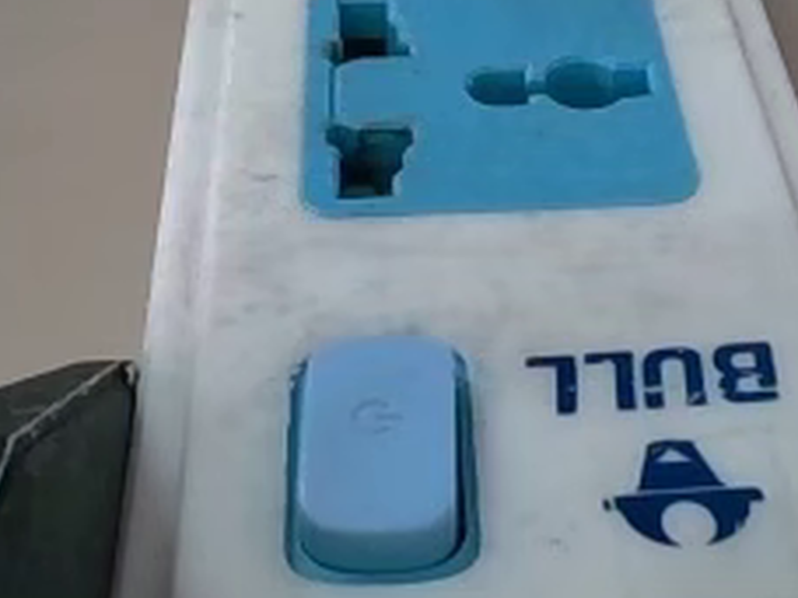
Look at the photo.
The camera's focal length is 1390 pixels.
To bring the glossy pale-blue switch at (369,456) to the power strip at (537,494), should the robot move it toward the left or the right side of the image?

Right

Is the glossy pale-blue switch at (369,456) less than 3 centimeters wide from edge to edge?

Yes

